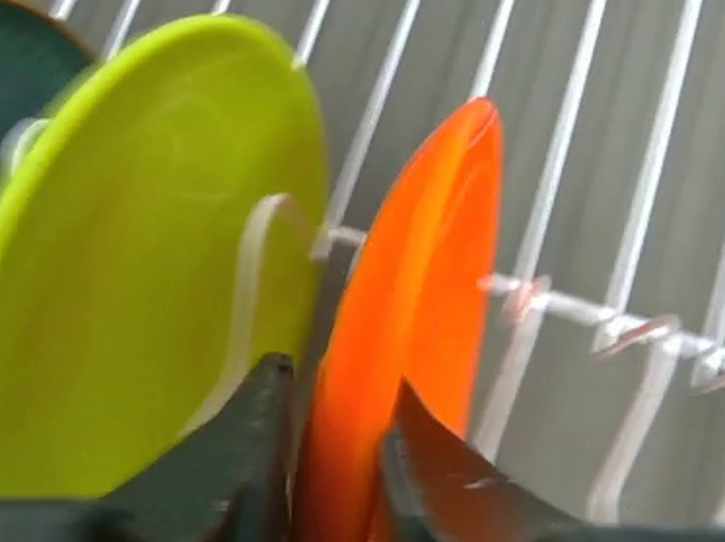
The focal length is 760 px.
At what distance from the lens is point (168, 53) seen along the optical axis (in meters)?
0.137

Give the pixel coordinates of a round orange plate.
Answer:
[426, 265]

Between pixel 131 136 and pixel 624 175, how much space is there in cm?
18.4

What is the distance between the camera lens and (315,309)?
243 millimetres

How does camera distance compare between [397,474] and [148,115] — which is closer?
[397,474]

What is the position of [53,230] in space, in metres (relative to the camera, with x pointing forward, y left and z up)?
(0.120, 0.050, 0.007)

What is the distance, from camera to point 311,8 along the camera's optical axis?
0.273 meters

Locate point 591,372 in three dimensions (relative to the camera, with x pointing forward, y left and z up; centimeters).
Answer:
(25.0, -7.4, -3.3)

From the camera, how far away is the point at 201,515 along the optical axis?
0.237 ft

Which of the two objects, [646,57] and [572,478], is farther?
[646,57]

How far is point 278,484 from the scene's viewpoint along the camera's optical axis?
3.90 inches

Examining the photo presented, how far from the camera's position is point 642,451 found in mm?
246

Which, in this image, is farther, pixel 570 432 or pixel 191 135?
pixel 570 432

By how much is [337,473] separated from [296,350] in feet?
0.441

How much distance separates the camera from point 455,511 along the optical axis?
0.247ft

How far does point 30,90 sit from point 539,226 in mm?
163

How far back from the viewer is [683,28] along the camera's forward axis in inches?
10.99
